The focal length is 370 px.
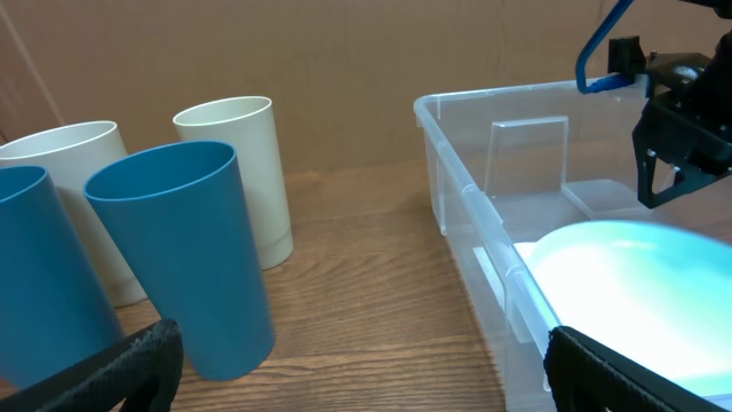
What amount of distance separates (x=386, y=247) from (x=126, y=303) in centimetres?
27.1

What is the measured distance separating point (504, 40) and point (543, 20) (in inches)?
2.33

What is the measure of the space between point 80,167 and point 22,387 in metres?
0.165

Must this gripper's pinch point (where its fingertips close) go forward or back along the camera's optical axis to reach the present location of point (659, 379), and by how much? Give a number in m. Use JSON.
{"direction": "back", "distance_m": 0.029}

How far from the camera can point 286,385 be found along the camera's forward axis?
0.275 metres

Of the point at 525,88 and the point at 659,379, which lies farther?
the point at 525,88

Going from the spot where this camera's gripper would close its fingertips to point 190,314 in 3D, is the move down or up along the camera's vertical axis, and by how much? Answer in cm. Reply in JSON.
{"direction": "down", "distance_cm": 3.7}

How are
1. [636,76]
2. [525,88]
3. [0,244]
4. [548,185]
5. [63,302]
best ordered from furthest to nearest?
[548,185], [525,88], [636,76], [63,302], [0,244]

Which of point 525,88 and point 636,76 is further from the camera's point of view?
point 525,88

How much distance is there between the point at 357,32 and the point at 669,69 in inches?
14.53

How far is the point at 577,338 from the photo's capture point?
0.084 m

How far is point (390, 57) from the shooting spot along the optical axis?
541 millimetres

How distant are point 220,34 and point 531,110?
421 mm

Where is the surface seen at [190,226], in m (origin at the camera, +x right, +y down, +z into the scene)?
(-0.103, 0.011, 0.214)

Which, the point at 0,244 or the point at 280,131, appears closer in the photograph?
the point at 0,244

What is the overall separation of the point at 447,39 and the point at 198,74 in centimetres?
36.3

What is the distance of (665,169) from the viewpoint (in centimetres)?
31.2

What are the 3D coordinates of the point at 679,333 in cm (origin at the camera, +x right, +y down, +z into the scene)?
(22.5, 9.1, 26.5)

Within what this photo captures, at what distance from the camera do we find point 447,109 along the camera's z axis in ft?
1.343

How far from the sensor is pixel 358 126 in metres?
0.590

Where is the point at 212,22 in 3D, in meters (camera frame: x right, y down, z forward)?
(-0.212, -0.251, 0.501)

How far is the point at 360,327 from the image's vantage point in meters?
0.316

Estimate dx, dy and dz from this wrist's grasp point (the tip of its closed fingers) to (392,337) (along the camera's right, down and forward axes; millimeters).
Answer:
(21, 73, 209)

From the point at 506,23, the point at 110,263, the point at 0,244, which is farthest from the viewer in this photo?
the point at 506,23

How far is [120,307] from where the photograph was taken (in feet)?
1.209

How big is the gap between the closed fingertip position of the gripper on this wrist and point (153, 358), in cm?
4.9

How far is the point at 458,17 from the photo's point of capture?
1.705ft
